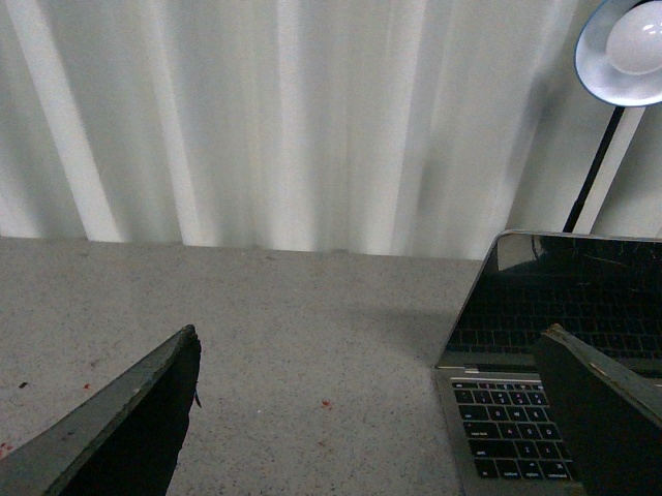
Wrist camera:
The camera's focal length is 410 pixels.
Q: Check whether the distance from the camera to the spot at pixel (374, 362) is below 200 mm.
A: no
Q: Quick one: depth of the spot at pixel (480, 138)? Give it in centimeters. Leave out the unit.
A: 56.8
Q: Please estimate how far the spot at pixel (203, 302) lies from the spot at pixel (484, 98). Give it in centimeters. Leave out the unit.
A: 45.4
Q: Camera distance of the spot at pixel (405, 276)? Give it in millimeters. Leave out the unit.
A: 608
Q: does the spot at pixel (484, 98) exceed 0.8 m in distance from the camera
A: no
